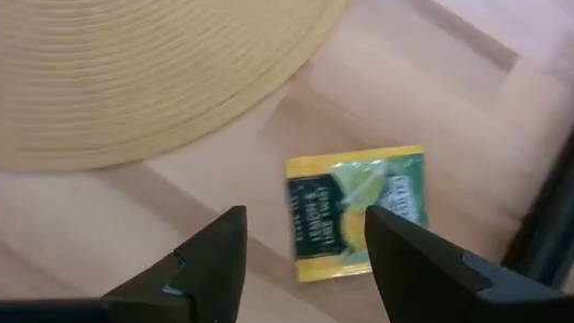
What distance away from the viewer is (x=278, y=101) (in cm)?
19.7

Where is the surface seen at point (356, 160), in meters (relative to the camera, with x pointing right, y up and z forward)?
(0.038, 0.000, 0.193)

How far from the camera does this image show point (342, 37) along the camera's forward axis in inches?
8.06

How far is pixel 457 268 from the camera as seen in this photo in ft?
0.223

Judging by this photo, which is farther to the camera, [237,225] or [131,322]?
[237,225]

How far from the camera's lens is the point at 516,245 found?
7.63 inches

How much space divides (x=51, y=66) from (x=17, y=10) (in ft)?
0.128

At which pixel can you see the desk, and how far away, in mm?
(64, 242), 181 mm

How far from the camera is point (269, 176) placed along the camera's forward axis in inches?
7.54

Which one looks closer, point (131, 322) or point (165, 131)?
point (131, 322)

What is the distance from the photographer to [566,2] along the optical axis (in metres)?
0.218

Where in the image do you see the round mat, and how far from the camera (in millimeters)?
[120,60], 193 millimeters

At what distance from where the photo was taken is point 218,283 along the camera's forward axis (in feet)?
0.234

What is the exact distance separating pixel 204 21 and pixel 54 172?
0.381 ft

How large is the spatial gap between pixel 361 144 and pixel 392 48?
6.1 cm

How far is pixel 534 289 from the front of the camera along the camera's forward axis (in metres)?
0.061

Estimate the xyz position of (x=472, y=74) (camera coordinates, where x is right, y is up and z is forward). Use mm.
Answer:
(109, 51, 208)

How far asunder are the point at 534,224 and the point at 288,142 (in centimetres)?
14.1

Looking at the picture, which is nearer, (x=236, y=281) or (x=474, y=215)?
(x=236, y=281)
